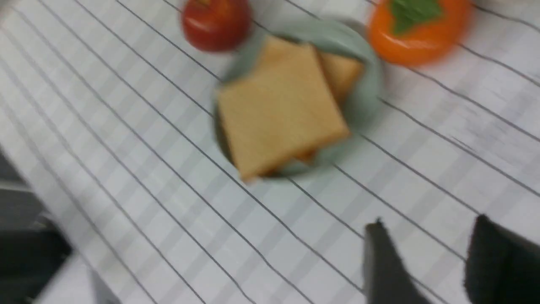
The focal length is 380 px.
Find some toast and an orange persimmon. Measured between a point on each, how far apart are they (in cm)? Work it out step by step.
Toast: pixel (280, 113), depth ≈ 38.8 cm
Orange persimmon: pixel (417, 28), depth ≈ 32.3 cm
Offset across the image ≈ 13.0 cm
Depth offset = 38.8 - 32.3 = 6.5 cm
Total distance = sqrt(offset across the image^2 + depth offset^2) = sqrt(13.0^2 + 6.5^2) = 14.5 cm
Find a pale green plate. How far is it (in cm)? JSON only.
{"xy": [336, 39], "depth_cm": 40.5}
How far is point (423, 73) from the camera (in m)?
0.37
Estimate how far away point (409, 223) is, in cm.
35.6
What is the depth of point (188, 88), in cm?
49.1
